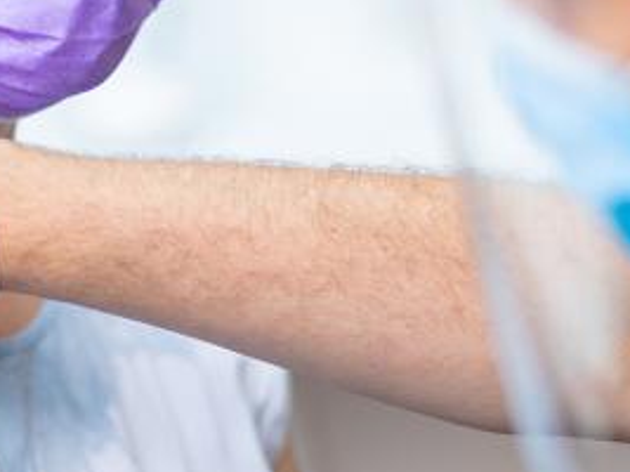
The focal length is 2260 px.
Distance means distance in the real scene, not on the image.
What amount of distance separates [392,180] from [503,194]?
1.43ft

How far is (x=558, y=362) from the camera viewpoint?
106 cm

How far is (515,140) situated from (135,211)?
297 millimetres

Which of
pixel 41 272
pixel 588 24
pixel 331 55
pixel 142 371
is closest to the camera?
pixel 588 24

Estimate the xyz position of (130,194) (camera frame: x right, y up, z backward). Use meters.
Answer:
(-0.12, 0.03, -1.50)

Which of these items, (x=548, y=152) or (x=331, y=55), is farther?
(x=331, y=55)

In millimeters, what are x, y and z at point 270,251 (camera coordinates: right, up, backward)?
(-30, -10, -1538)

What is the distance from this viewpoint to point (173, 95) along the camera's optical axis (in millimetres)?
2819

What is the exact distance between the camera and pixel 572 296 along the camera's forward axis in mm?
1082

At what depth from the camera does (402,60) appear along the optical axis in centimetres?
283

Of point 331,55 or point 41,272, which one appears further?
point 331,55

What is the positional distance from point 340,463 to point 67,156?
69.6 inches

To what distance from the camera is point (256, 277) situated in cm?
153

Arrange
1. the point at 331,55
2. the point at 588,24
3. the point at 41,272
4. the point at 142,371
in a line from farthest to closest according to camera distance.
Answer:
the point at 331,55 > the point at 142,371 > the point at 41,272 > the point at 588,24

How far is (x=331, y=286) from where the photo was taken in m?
1.56

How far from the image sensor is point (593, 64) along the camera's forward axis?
3.07 feet

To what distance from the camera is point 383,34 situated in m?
2.61

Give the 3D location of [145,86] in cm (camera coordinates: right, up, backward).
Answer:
(-21, 19, -281)

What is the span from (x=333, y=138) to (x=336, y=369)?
125cm

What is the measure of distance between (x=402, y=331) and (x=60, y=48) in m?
0.31

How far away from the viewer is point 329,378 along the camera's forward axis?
1596mm

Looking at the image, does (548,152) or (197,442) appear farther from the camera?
(197,442)

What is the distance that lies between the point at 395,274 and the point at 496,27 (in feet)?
2.05
